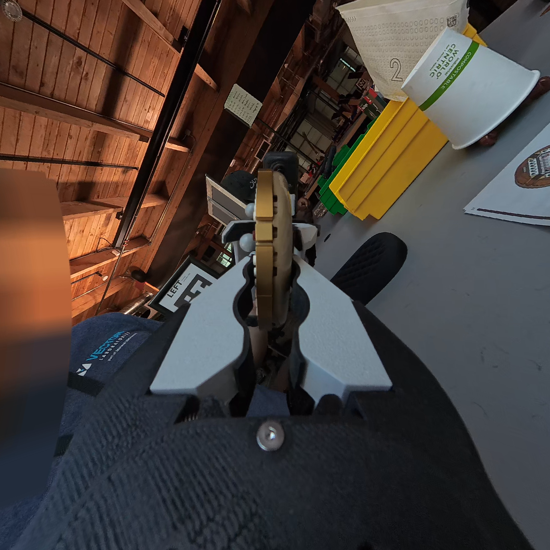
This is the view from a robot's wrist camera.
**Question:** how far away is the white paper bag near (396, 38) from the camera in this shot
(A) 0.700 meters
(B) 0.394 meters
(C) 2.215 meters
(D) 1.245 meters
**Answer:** B

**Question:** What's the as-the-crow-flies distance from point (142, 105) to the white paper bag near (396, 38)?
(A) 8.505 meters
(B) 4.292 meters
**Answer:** B

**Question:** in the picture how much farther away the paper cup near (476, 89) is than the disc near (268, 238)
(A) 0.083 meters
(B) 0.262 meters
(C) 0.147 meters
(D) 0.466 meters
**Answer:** C

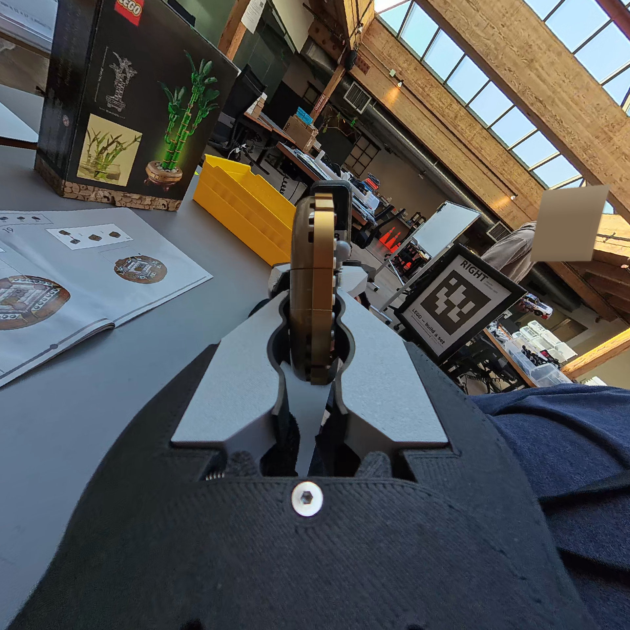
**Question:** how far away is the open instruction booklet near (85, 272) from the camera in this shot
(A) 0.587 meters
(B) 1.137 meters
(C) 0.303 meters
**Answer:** C

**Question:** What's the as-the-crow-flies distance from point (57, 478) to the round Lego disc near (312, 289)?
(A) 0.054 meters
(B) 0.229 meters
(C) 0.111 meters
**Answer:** B

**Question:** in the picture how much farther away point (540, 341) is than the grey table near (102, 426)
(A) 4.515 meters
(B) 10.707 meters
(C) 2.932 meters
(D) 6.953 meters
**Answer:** A

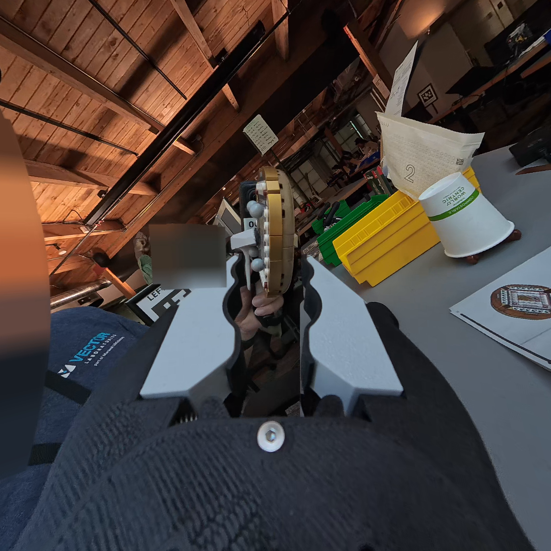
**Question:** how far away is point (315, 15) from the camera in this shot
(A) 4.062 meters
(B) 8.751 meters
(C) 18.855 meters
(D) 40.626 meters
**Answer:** A

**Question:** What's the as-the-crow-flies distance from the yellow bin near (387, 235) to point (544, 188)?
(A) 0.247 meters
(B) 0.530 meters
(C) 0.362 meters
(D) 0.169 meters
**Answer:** A

